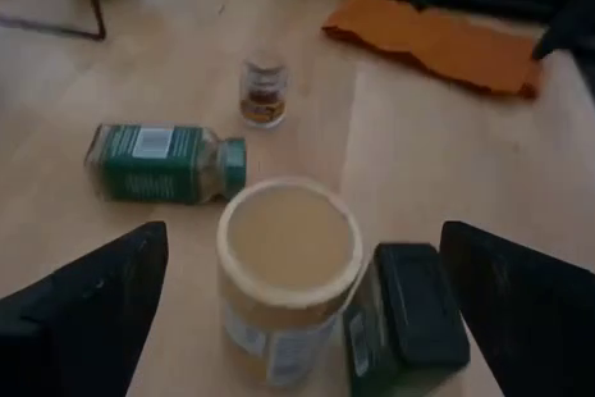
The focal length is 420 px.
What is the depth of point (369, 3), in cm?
51.2
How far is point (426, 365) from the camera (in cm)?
16.3
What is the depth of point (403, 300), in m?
0.179
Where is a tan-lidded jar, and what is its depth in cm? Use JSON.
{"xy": [289, 243], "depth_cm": 16.5}
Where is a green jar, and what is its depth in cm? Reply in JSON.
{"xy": [151, 162], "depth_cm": 27.4}
